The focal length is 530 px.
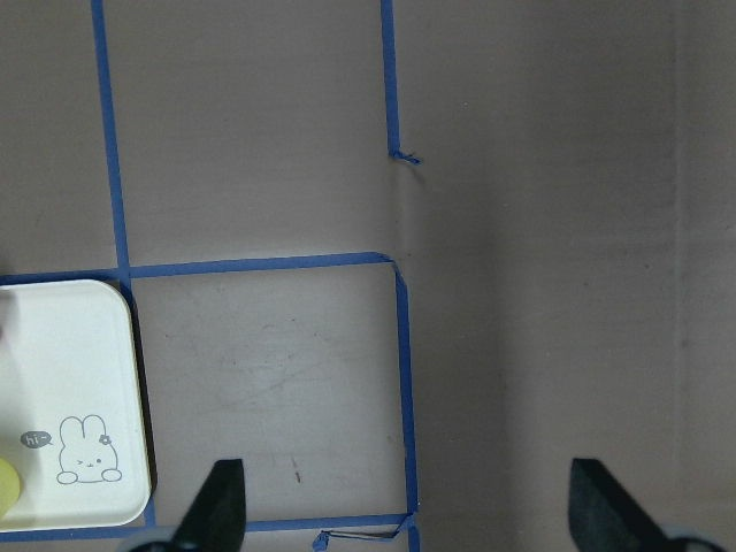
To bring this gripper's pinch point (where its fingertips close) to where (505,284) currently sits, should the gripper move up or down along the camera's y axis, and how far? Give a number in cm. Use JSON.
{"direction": "up", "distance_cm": 5.2}

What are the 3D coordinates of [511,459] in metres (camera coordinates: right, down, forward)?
(0.126, 0.163, 0.479)

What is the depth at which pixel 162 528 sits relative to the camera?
1.601 feet

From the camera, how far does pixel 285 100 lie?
0.448m

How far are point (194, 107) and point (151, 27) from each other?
2.92 inches

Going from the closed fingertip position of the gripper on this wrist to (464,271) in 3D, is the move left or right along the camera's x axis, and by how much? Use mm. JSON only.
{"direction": "right", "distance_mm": 68}

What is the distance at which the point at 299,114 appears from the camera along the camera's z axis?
1.473ft

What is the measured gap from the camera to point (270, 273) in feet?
1.520

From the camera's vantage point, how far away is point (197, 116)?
0.450 meters

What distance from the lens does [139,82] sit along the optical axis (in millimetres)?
448

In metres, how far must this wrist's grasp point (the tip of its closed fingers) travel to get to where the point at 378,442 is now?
0.330

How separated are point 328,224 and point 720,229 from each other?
1.103ft

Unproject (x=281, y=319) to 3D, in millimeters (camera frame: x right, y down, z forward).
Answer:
(-79, 36, 467)

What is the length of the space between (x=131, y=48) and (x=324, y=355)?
30.6 centimetres

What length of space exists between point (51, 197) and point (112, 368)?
0.157 metres

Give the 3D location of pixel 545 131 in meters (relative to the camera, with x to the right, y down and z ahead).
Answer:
(0.147, -0.123, 0.448)

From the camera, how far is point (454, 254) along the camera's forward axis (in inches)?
18.10

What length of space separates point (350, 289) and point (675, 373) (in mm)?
296

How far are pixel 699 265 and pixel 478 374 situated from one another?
212 millimetres

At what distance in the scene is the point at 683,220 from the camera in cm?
45.5

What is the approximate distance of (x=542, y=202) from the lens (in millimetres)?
454

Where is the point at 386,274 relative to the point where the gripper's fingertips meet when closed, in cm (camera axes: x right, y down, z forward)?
(0.2, -6.1, 30.2)
